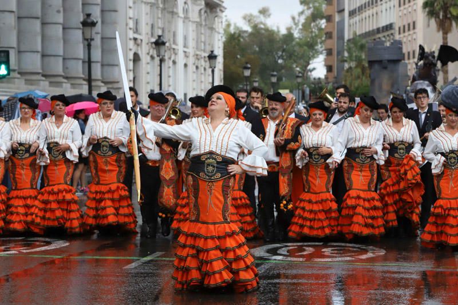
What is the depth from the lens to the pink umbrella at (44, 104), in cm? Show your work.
Edge pixels: (44, 98), (44, 112)
Actual span across the view ≈ 29.1 cm
Apparent span = 112 - 98 = 14 px
Focal length ≈ 970 px
Depth = focal length × actual span / apparent span = 970 × 29.1 / 14 = 2016.2 cm
